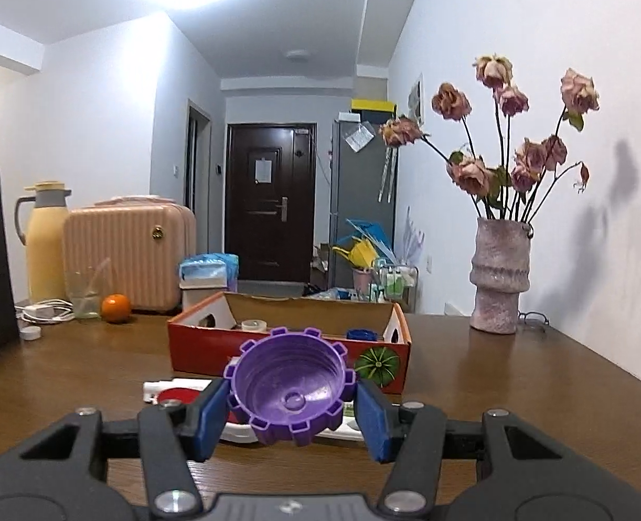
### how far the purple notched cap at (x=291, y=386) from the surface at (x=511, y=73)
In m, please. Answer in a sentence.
The real-world distance between the purple notched cap at (x=291, y=386) and the surface at (x=511, y=73) is approximately 0.734 m.

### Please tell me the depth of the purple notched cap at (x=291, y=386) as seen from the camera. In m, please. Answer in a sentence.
As far as I can tell, the purple notched cap at (x=291, y=386) is 0.146 m from the camera.

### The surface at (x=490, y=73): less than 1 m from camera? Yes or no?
Yes

